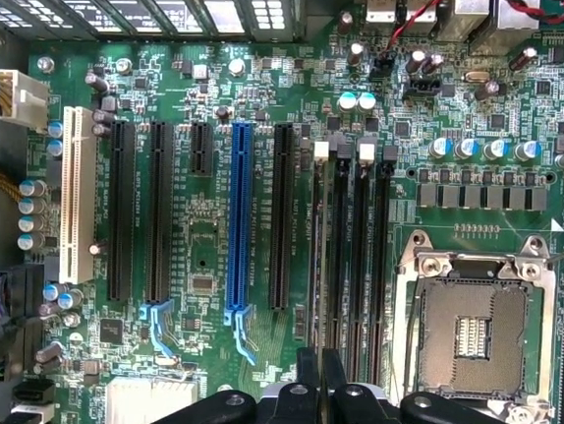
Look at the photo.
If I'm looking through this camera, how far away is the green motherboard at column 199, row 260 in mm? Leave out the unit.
199

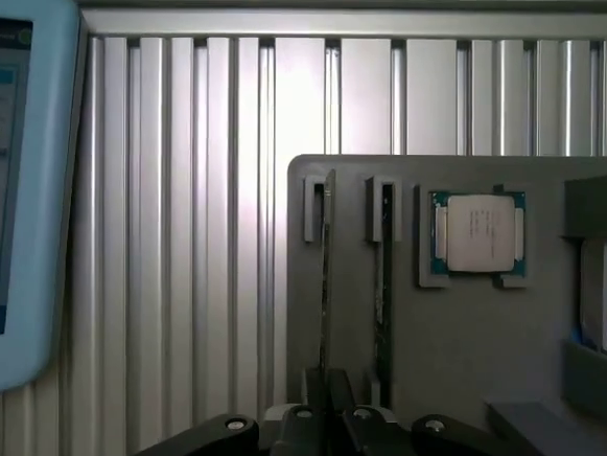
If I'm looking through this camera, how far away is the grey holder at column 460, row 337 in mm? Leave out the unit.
240

